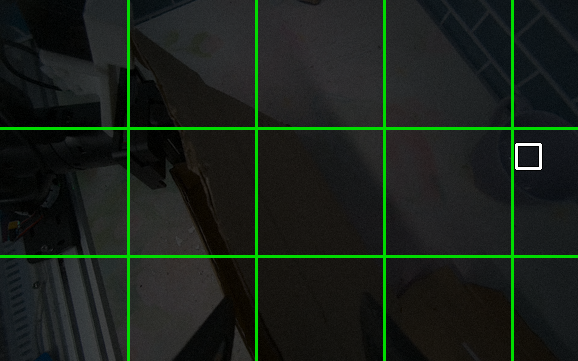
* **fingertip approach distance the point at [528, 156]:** 23 cm
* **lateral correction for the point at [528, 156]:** Right
